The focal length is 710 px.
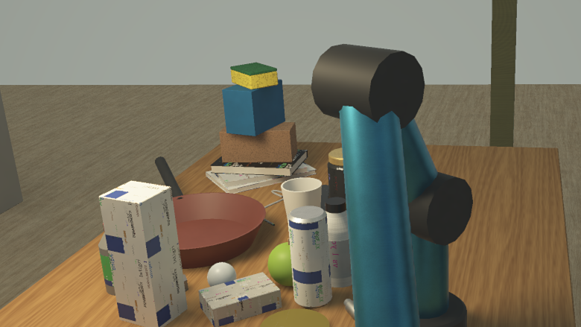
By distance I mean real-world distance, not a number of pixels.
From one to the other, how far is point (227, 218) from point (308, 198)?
0.205 metres

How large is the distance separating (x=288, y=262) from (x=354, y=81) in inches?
14.92

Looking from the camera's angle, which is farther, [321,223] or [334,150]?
[334,150]

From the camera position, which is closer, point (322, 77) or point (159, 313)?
point (322, 77)

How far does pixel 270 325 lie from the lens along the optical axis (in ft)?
3.069

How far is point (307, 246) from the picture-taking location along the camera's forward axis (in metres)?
0.943

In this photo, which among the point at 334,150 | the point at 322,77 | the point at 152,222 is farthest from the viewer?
the point at 334,150

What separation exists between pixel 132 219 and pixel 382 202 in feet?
1.201

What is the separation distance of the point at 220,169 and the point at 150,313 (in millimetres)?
561

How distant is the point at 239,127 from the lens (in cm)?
143.0

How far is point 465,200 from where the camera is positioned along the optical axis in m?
0.829

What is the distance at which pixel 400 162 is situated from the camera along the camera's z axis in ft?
2.336

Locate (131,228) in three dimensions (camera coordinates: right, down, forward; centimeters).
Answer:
(-20.4, 8.3, 91.5)

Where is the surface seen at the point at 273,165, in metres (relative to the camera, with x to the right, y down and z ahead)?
(-0.034, 0.005, 1.447)

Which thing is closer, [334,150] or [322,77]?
[322,77]

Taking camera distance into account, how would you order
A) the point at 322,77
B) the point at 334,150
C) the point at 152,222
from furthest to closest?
the point at 334,150, the point at 152,222, the point at 322,77

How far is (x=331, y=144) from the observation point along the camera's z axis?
1.683 metres

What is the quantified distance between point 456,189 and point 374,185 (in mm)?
162

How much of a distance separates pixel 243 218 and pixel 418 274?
19.00 inches

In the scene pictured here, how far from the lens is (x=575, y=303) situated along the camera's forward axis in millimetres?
2344

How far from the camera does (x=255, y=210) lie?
1242mm

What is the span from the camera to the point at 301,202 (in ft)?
3.769

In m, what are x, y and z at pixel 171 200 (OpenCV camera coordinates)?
(-0.158, 0.050, 0.947)
